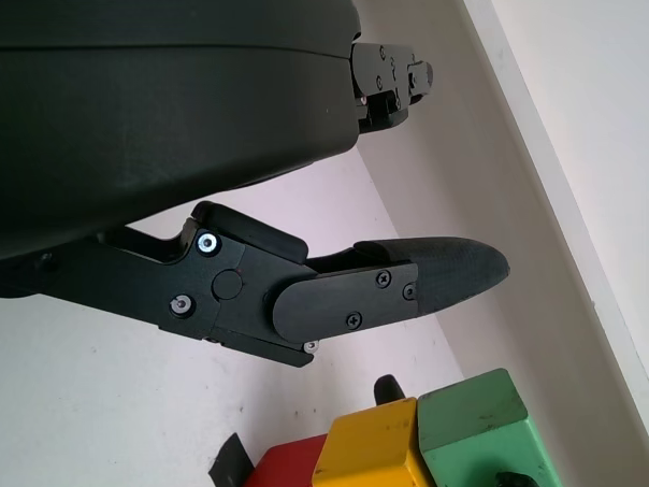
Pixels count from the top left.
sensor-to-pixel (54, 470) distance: 13.3 centimetres.
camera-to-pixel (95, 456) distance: 14.5 centimetres.
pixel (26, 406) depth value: 13.2 centimetres.
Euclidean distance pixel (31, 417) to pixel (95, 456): 2.6 centimetres.
